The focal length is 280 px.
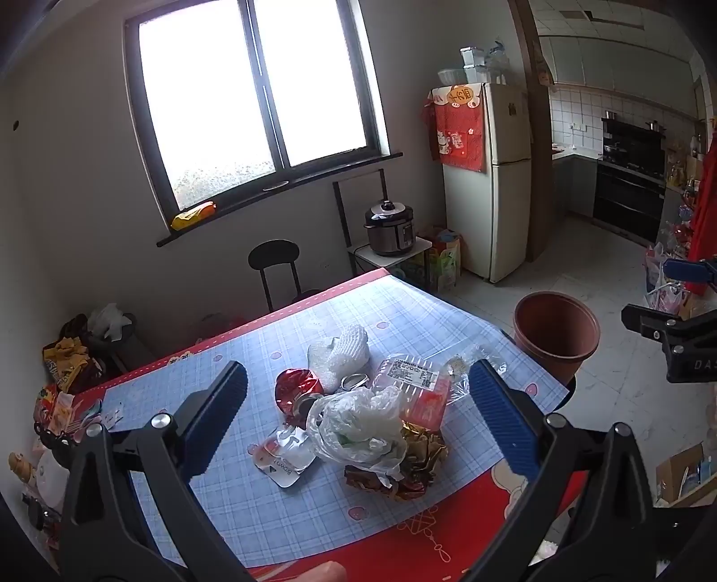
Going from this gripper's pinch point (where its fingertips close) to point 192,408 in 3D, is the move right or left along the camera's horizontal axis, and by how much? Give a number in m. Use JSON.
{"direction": "left", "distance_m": 0.057}

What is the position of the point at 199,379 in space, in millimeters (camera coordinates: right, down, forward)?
(-416, 240, 605)

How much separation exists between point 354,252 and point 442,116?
1091 millimetres

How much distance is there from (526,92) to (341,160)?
1.41 meters

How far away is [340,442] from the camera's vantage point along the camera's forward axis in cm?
33.7

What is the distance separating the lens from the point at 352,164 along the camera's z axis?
1.55 meters

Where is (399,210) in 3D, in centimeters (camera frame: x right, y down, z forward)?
(21.8, -41.5, 144.4)

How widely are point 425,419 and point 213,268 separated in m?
1.35

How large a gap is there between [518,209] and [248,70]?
6.361 feet

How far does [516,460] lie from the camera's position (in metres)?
0.07

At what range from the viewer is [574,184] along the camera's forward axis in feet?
7.70

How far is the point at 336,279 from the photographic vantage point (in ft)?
6.11

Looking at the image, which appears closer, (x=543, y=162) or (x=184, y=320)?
(x=184, y=320)

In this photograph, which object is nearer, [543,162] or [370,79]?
[370,79]

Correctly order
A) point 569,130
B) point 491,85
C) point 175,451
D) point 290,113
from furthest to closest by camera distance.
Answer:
point 569,130 → point 290,113 → point 491,85 → point 175,451

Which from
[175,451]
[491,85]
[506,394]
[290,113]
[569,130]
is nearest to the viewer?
[175,451]

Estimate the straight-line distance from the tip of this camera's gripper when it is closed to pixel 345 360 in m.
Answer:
0.39

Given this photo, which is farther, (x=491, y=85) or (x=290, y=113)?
(x=290, y=113)

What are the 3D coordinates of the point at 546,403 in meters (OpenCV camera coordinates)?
(0.330, 0.204, 0.371)

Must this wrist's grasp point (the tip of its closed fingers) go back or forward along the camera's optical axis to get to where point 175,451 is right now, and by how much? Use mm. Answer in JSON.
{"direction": "back", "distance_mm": 72}

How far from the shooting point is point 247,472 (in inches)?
15.44

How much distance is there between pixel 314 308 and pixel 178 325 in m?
1.09

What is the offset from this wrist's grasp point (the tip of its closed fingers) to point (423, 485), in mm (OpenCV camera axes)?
(89, 239, 171)

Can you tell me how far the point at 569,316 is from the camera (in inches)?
24.86

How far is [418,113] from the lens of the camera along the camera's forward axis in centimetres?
162.0

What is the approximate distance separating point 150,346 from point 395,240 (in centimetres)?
157.3

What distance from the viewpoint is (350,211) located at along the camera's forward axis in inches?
66.67
